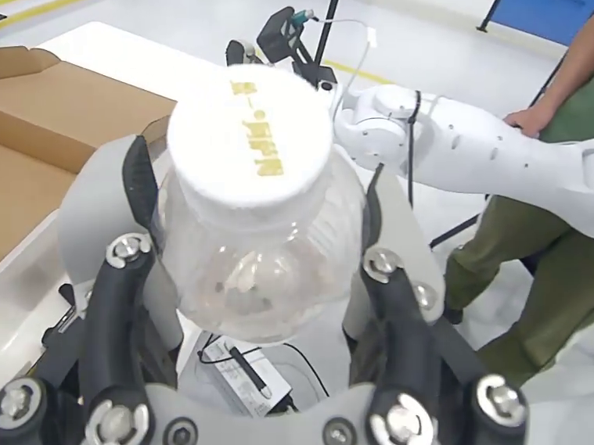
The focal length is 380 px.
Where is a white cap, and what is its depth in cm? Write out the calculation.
Position in the image: (249, 142)
Edges: (169, 148), (330, 148)
Size in pixels = 330 - 169 = 161 px
Actual size: about 3.7 cm
Distance from the camera = focal length * actual size / size in pixels = 380 * 3.7 / 161 = 8.7 cm
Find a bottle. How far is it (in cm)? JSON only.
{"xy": [259, 202], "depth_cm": 8.0}
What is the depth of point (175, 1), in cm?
335.7
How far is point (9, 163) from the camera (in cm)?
54.6
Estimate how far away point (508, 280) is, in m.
1.59
